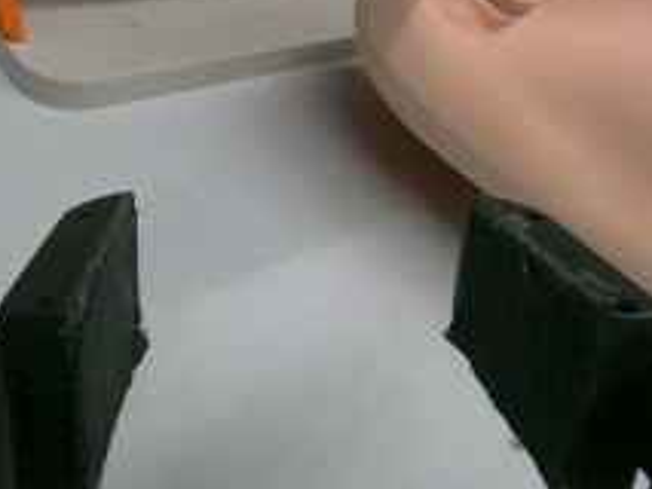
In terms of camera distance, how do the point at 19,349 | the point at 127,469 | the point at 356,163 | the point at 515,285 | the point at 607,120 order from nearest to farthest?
1. the point at 19,349
2. the point at 515,285
3. the point at 127,469
4. the point at 607,120
5. the point at 356,163

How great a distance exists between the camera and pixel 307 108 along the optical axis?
0.268 metres

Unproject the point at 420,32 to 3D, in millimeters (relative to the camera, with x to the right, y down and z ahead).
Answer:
(30, -68, 213)

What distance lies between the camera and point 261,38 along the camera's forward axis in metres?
0.279

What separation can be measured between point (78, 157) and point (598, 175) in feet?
0.519

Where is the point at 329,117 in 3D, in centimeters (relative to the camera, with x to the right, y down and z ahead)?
(0.1, -5.2, 26.8)

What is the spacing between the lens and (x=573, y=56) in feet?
0.653

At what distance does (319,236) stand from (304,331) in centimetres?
4.0

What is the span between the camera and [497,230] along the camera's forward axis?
93mm

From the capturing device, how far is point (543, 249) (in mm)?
86

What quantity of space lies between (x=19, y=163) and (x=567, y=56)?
0.554 ft

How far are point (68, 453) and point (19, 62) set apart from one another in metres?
0.186

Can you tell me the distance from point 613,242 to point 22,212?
6.65 inches

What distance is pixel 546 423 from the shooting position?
84 millimetres

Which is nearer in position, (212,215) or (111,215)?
(111,215)

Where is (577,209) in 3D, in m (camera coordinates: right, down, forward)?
(0.071, -0.010, 0.199)

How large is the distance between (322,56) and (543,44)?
0.116 m

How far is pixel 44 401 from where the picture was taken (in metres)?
0.068

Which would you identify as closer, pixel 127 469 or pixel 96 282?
pixel 96 282

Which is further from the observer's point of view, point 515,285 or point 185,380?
point 185,380

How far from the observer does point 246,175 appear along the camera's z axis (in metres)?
0.227

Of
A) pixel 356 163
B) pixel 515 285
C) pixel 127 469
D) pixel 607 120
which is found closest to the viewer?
pixel 515 285

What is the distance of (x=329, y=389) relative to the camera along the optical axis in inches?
6.98
